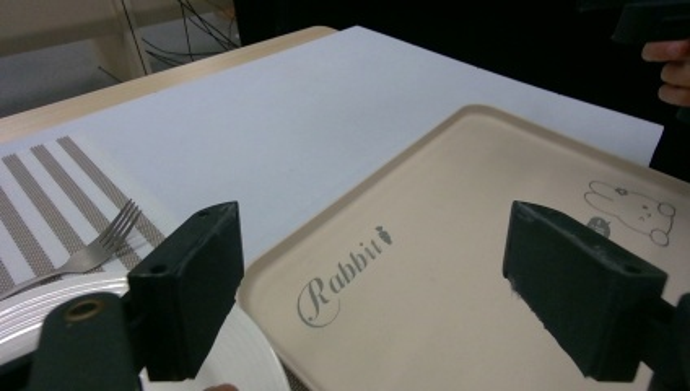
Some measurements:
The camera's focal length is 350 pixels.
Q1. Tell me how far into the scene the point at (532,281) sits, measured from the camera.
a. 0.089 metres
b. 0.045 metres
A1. a

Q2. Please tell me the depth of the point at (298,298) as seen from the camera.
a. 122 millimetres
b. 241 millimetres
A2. b

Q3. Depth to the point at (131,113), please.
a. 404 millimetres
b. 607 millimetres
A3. a

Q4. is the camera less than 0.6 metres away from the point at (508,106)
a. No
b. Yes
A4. b

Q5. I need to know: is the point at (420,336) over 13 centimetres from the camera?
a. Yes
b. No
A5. a

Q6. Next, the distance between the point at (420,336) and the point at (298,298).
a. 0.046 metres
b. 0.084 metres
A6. b

